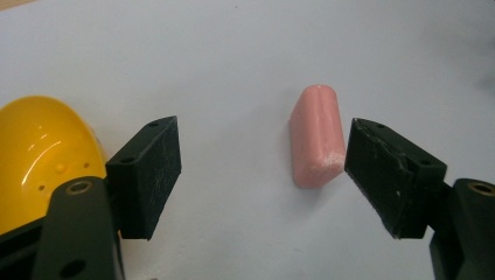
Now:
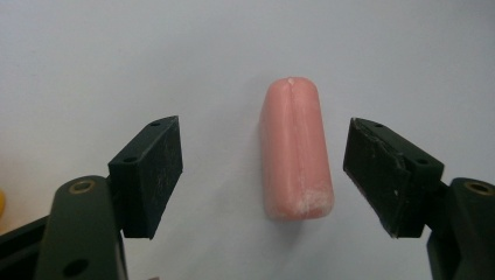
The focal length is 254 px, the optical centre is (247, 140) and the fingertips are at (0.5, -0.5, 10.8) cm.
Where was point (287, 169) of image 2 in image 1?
[314, 152]
